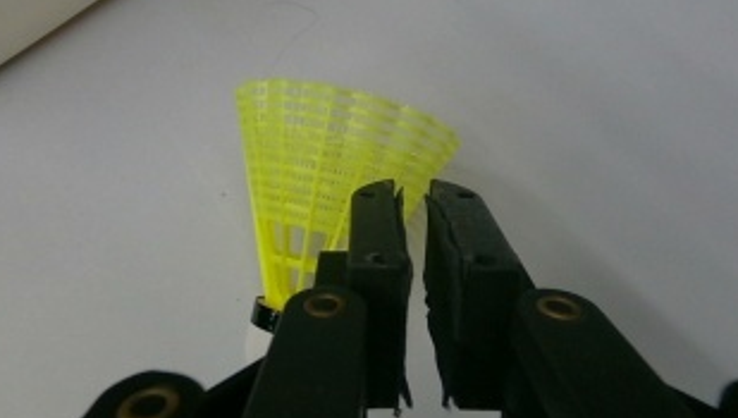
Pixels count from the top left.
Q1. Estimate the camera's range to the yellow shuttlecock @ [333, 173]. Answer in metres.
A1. 0.113

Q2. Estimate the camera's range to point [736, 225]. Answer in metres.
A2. 0.148

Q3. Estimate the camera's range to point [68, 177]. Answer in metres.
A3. 0.200

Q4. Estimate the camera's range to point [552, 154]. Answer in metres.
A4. 0.167

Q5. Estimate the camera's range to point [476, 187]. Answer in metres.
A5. 0.167

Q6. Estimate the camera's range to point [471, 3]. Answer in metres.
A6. 0.196

